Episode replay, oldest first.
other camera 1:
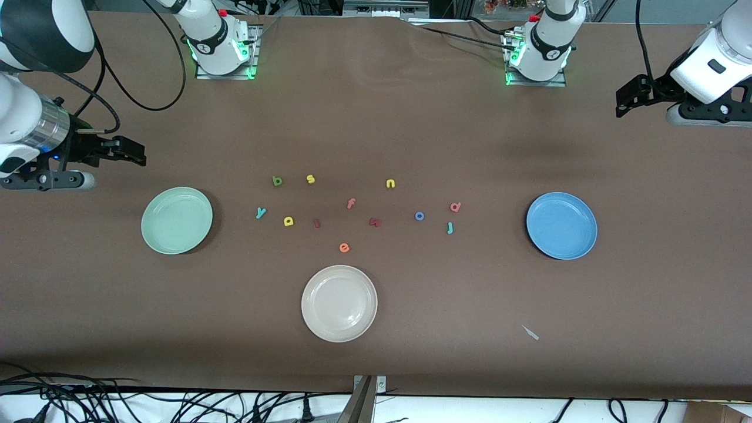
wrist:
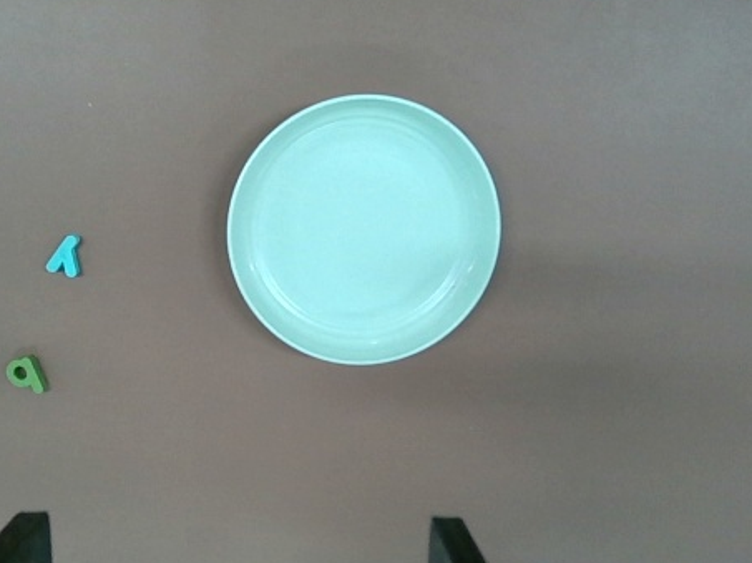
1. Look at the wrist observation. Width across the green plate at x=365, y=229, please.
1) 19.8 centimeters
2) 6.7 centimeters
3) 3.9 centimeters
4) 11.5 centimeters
1)
